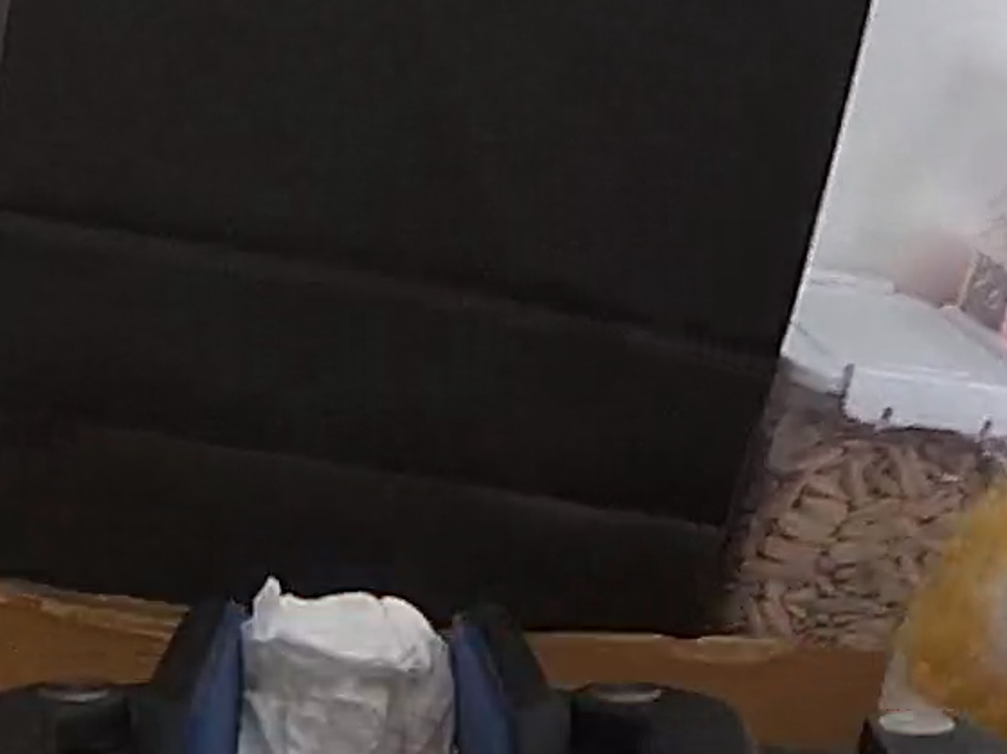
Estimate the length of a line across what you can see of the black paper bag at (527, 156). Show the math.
Real span ≈ 25.3 cm
Endpoints: (3, 52), (814, 213)
Apparent span = √((814 − 3)² + (213 − 52)²) = 827 px
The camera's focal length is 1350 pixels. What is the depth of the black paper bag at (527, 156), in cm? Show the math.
Depth = focal length × real span / apparent span = 1350 × 25.3 / 827 = 41.3 cm
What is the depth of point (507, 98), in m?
0.399
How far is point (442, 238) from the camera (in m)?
0.412
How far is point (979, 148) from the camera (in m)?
0.531
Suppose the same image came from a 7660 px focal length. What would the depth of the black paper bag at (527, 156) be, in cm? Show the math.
Depth = focal length × real span / apparent span = 7660 × 25.3 / 827 = 234.3 cm
